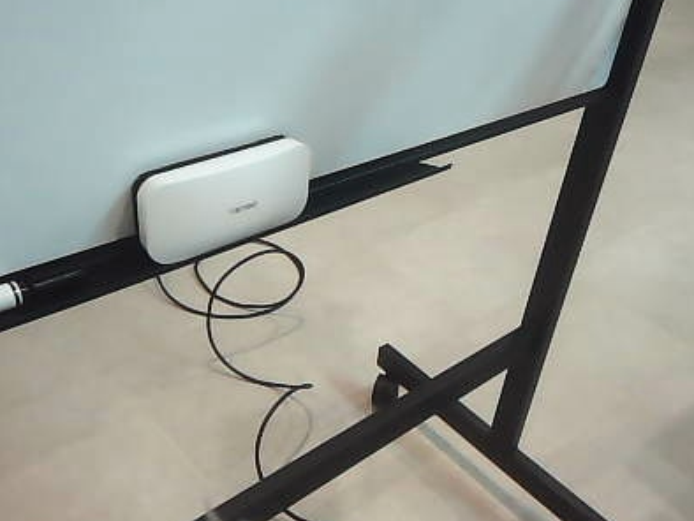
How far away from the viewer does the eraser at x=224, y=194 sit (metres)? Roughly is fine. Answer in a sentence.
The eraser at x=224, y=194 sits 0.5 meters from the camera.

Given point x=481, y=152 and point x=337, y=366, return the one closer to the camera. Answer in a sentence.
Of point x=481, y=152 and point x=337, y=366, the shallower in depth is point x=337, y=366.

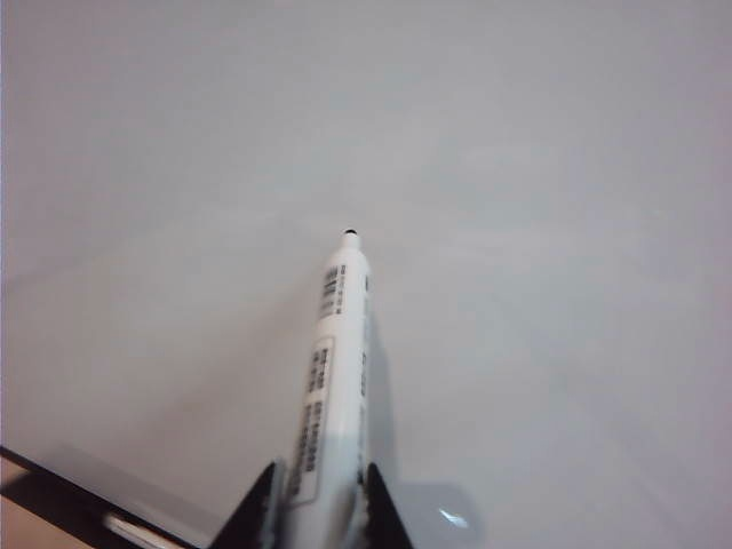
How far away from the viewer does point x=267, y=451 sit (metres)? Roughly is fine. Answer in a sentence.
Point x=267, y=451 sits 0.4 meters from the camera.

Given point x=386, y=461 and the marker pen at x=333, y=379, return the one closer to the camera. Answer in a sentence.
Of point x=386, y=461 and the marker pen at x=333, y=379, the shallower in depth is the marker pen at x=333, y=379.

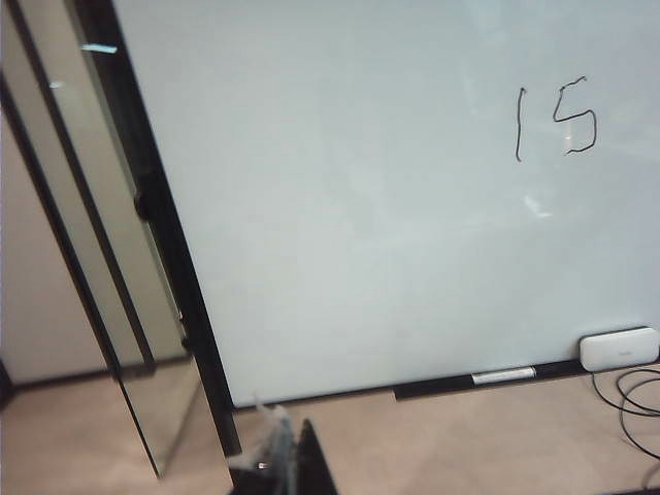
How far away from the viewer does the whiteboard at x=361, y=206 sit (metres)? Roughly is fine. Answer in a sentence.
The whiteboard at x=361, y=206 sits 0.7 meters from the camera.

Given point x=483, y=363 and point x=638, y=65, return the one closer to the camera. Answer in a sentence.
Of point x=483, y=363 and point x=638, y=65, the shallower in depth is point x=638, y=65.

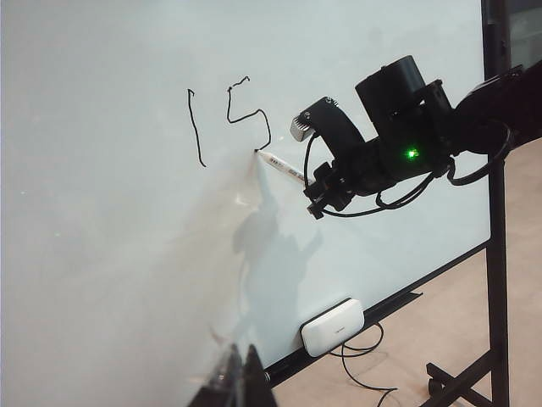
How far away from the viewer does the marker pen at x=284, y=169 sit (metres)? Roughly is fine. Answer in a sentence.
The marker pen at x=284, y=169 sits 0.6 meters from the camera.

Given point x=48, y=332 and the white eraser at x=333, y=326, return the one closer to the camera. Answer in a sentence.
Of point x=48, y=332 and the white eraser at x=333, y=326, the shallower in depth is point x=48, y=332.

